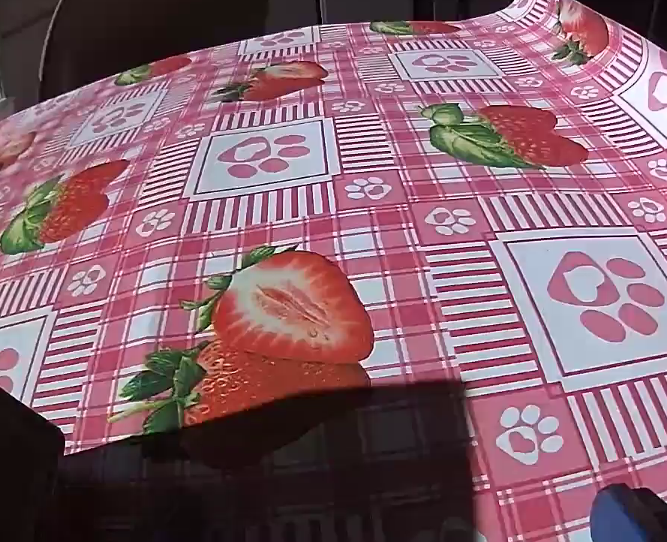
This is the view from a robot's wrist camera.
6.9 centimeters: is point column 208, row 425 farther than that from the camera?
yes
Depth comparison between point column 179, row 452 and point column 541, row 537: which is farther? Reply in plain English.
Point column 179, row 452 is more distant.
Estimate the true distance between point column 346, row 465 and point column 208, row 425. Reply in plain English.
Straight line: 4.2 centimeters.
